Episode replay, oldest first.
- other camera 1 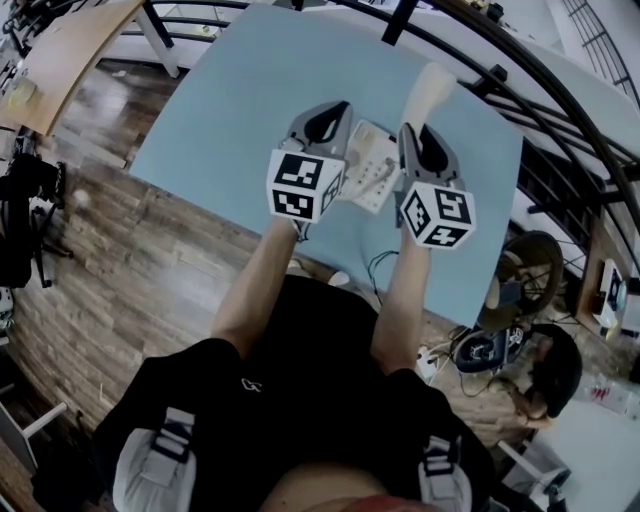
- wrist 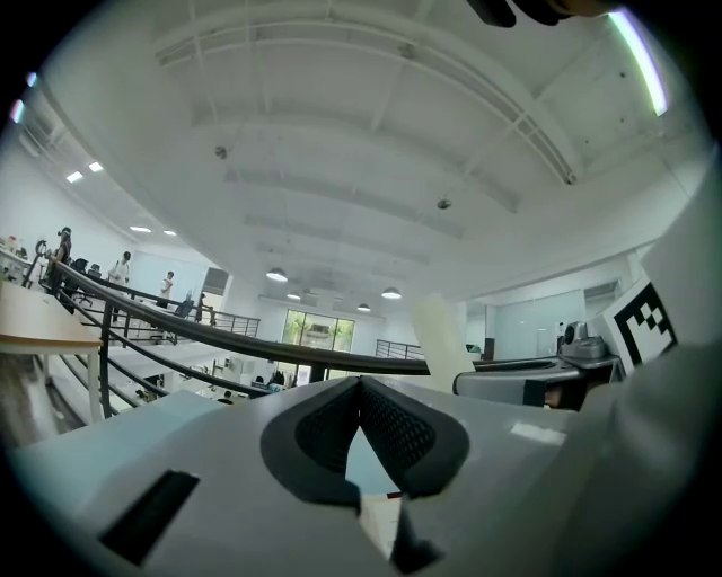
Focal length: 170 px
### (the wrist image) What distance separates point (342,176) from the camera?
2.78 m.

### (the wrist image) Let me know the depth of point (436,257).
4.78 m.

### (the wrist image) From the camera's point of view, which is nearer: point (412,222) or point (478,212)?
Point (478,212).

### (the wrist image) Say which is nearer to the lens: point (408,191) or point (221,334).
Point (221,334).

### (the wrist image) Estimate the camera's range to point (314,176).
2.82 m.

